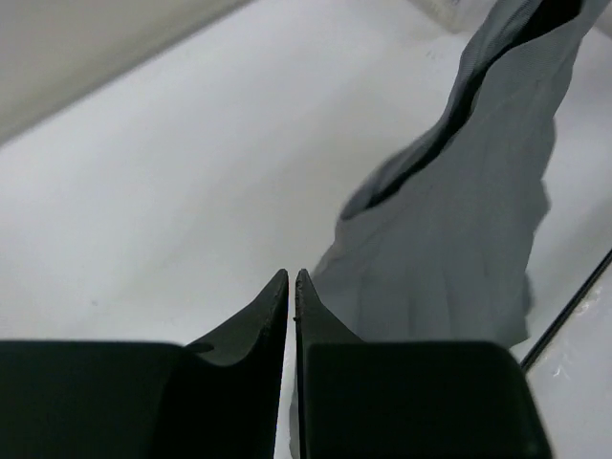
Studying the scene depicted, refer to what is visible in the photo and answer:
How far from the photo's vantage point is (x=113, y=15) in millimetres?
533

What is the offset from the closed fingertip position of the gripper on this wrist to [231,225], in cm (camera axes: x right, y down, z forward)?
(-9.5, -2.7, 36.6)

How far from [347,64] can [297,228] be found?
0.311m

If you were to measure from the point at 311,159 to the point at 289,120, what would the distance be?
7.8 centimetres

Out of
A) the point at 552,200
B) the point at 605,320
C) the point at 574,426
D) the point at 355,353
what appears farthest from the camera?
the point at 552,200

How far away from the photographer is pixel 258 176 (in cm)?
54.4

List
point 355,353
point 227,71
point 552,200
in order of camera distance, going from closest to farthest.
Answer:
point 355,353, point 552,200, point 227,71

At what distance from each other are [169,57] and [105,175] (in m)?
0.233

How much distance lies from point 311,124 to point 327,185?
0.108 metres

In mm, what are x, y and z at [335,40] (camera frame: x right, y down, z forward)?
(51, -335, 650)

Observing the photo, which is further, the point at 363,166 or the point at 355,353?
the point at 363,166

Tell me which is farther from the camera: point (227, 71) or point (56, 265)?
point (227, 71)

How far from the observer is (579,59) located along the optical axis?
66.0 cm

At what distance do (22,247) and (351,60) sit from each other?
1.857ft

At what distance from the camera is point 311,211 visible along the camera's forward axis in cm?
52.7

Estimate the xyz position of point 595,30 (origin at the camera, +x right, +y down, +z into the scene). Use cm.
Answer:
(53.6, -37.6, 69.1)

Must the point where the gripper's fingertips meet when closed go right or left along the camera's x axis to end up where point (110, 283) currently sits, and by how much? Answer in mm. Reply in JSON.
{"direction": "left", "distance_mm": 244}

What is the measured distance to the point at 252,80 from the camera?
609 mm

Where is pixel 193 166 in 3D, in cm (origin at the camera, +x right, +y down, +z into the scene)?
(-16.3, -9.6, 54.5)

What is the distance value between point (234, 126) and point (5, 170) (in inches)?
12.98

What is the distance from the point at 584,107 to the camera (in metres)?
0.621

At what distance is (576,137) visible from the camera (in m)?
0.598

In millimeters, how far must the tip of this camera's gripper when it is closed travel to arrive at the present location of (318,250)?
359

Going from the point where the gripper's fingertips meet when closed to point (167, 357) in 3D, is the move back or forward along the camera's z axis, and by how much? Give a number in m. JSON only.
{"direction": "back", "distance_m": 0.116}

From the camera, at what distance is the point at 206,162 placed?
54.9cm

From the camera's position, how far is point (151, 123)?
56.8 centimetres
